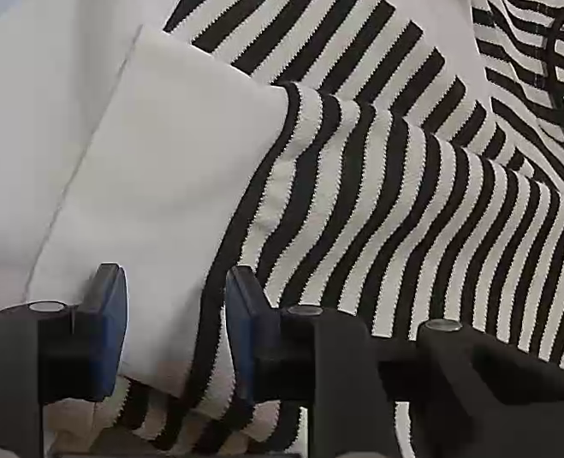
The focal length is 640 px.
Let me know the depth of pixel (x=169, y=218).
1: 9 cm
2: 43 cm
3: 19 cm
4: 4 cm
3
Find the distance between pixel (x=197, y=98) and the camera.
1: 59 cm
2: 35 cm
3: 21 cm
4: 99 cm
3
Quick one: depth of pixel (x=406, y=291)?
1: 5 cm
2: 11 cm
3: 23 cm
3
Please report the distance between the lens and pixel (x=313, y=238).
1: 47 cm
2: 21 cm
2
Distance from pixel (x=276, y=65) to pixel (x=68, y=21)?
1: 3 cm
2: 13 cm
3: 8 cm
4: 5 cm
3
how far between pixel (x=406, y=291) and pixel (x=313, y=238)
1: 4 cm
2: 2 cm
1
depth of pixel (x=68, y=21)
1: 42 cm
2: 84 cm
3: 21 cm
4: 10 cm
3
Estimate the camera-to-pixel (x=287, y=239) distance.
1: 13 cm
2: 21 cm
2
